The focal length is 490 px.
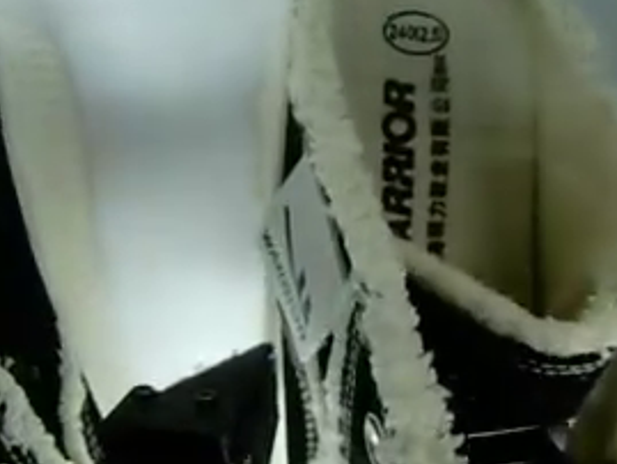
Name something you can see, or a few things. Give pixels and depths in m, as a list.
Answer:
- shoe (485, 210): 0.119 m

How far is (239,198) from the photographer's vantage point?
0.148 meters

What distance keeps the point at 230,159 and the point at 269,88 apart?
0.082 ft

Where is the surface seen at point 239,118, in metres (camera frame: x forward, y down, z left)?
(0.144, -0.034, 0.021)

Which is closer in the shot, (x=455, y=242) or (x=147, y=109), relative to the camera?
(x=455, y=242)

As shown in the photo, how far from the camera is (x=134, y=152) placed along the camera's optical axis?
0.465 ft

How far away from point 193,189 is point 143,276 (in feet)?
0.106

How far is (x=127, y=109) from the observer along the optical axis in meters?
0.139

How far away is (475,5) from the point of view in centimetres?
11.3

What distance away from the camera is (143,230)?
5.72 inches

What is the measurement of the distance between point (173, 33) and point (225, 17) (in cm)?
1.7

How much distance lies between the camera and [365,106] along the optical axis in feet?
0.378

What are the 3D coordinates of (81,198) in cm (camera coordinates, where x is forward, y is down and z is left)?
(14.1, -0.9, 7.2)

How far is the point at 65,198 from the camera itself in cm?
14.1

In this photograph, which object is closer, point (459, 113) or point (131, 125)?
point (459, 113)

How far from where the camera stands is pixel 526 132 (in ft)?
0.385

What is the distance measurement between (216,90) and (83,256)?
0.068m
